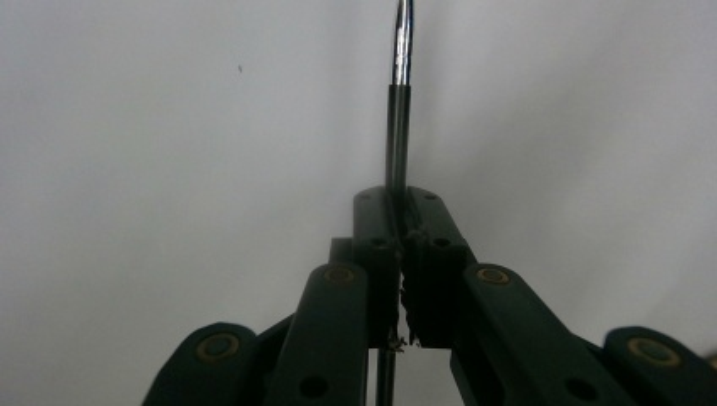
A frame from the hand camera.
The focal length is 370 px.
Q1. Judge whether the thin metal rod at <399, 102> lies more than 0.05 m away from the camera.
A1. yes

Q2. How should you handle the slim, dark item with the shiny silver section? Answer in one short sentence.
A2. Keep a firm, steady grip and move slowly so it doesn't slip or twist.

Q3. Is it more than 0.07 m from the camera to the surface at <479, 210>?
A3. yes

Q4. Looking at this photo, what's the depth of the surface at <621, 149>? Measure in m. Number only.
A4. 0.127

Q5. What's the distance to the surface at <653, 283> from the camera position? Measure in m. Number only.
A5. 0.139

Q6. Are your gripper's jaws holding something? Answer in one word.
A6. Yes

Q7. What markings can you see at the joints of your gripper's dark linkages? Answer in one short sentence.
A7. There are brass-coloured rings at the joints.

